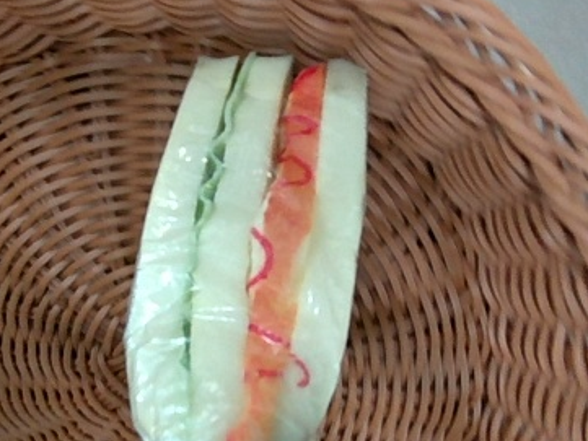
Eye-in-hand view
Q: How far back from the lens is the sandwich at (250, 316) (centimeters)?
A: Depth: 14 cm.
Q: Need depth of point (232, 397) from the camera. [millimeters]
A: I'd estimate 129 mm.
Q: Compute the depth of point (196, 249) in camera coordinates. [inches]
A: The depth is 6 in.
